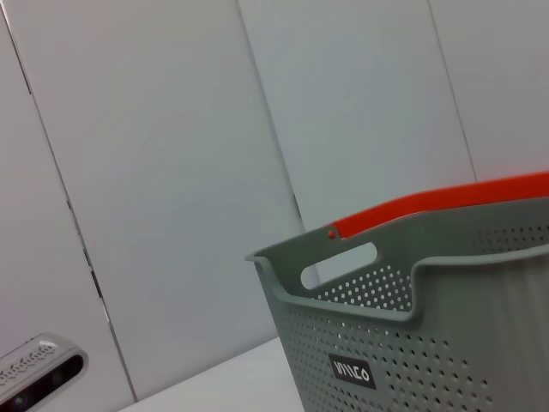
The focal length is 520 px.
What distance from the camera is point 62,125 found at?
2.677 feet

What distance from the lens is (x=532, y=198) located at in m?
0.52

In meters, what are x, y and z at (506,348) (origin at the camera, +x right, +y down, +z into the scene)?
(0.119, 0.073, 0.275)

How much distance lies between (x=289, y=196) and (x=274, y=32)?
28.8 cm

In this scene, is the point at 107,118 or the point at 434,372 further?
the point at 107,118

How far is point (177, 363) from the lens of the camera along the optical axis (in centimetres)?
85.8

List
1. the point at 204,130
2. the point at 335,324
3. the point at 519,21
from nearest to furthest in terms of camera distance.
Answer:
the point at 335,324 < the point at 519,21 < the point at 204,130

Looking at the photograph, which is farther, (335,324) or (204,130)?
(204,130)

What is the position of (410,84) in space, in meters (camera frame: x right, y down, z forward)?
(0.164, -0.155, 0.653)

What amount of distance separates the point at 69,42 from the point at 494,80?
24.86 inches

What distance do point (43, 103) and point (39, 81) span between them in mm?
34

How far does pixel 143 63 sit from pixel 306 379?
1.973ft

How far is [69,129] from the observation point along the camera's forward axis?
820mm

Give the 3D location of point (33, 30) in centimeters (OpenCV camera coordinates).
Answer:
(-37.8, -27.3, 80.3)

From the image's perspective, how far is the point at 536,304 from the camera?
25.9 cm

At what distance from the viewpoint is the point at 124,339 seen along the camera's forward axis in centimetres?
83.0

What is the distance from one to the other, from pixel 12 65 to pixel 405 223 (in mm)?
622

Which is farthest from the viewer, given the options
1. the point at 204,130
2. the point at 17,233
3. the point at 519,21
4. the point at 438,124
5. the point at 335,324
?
the point at 204,130

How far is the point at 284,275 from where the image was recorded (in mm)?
582

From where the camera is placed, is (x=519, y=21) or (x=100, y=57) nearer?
(x=519, y=21)

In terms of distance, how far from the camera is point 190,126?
0.90 meters

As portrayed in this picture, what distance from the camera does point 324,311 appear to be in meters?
0.41

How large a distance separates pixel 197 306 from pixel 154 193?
20.4 centimetres
